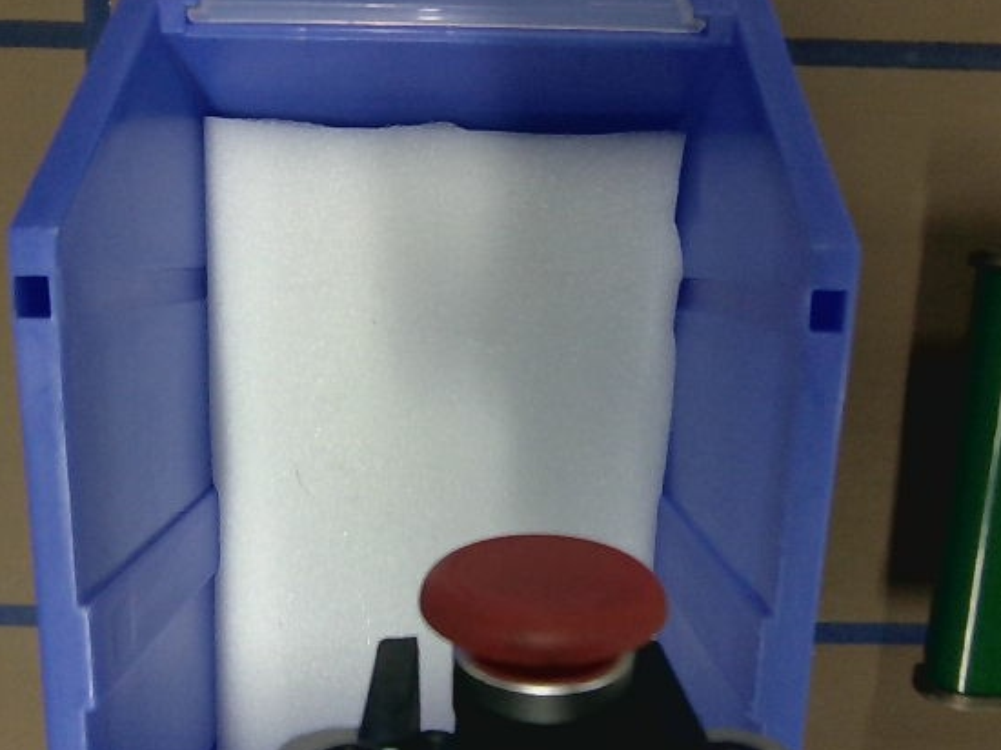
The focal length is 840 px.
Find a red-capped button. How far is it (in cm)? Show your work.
Pixel: (535, 605)
Edge pixels: (421, 608), (665, 608)
Apparent size = 665 - 421 = 244 px
Physical size ~ 4.1 cm
Distance from the camera = focal length * physical size / apparent size = 840 * 4.1 / 244 = 14.1 cm
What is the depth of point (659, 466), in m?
0.32
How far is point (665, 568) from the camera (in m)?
0.31
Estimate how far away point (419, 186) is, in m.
0.30
